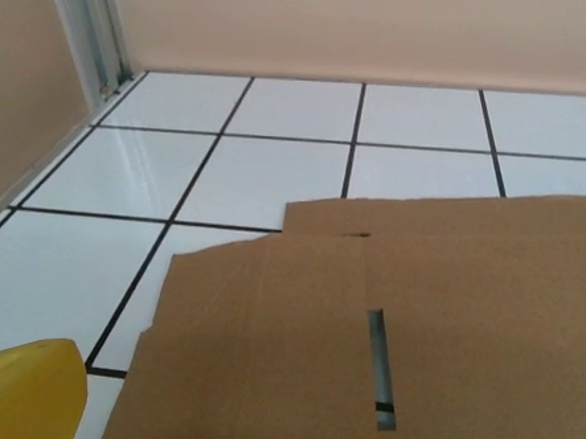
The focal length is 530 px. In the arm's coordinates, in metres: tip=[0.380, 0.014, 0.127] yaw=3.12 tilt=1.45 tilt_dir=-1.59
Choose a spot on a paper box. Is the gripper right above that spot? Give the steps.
Paper box: pixel (511, 319)
Where the gripper would land: below the image
Offset right in the image ≈ 0.085 m
Offset up in the image ≈ 0.114 m
Image right, in the arm's axes = (cos(yaw), sin(yaw)) = (cos(3.12), sin(3.12)) = (-1.000, 0.022)
Image up, in the arm's axes = (-sin(yaw), cos(yaw)) = (-0.022, -1.000)
Move = offset right · image right + offset up · image up = 0.085 · (-1.000, 0.022) + 0.114 · (-0.022, -1.000) = (-0.088, -0.112) m
New position = tip + move = (0.380, 0.014) + (-0.088, -0.112) = (0.292, -0.098) m
Length of the move = √((-0.088)² + (-0.112)²) = 0.142 m
Lined up (within 0.02 m)? 0.142 ≥ 0.02, so no
